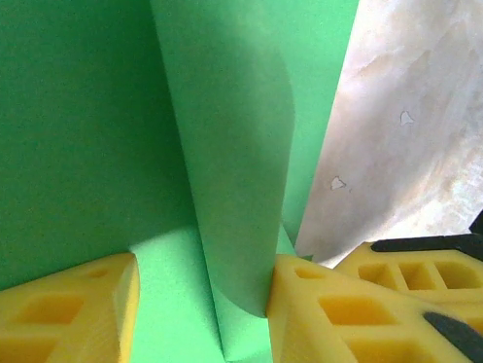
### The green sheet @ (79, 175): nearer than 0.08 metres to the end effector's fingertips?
yes

